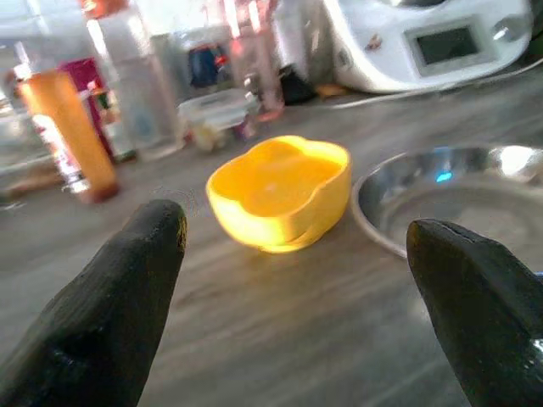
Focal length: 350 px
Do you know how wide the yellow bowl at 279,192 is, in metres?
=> 0.106 metres
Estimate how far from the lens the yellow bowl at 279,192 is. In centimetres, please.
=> 28.5 centimetres
